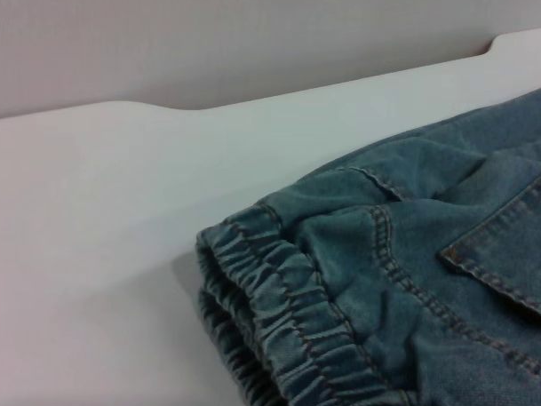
> When you look at this photo, can you tell me which of the two, point (344, 174) or point (329, 55), is positioned farther away from the camera that took it?
point (329, 55)
> How far from the camera would you say point (483, 42) is?
roughly 54.7 cm
> Is point (73, 145) at less than 20 cm from the camera?
no
> I'm wondering how far point (73, 145) is from point (513, 240).
roughly 25.8 cm
> camera to point (455, 144) distance pls
roughly 37.4 cm
> From where this photo was taken, how far away is point (513, 240)?
roughly 30.4 cm
> Depth to point (266, 82), please.
roughly 42.5 cm
> Report the point-to-point distance between point (483, 42) and point (455, 144).
roughly 22.8 cm
